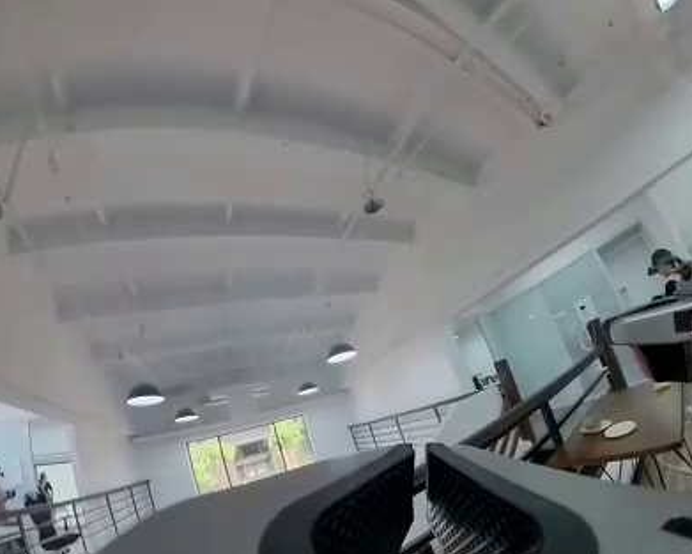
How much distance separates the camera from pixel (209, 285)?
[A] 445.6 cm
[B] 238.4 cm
A
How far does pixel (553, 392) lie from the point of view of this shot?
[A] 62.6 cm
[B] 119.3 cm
B
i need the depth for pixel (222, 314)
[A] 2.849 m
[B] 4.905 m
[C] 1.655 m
B
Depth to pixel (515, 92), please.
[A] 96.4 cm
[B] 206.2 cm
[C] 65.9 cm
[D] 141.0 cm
B
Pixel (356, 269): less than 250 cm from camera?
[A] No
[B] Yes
A
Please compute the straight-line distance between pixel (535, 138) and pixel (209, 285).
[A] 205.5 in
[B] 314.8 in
A
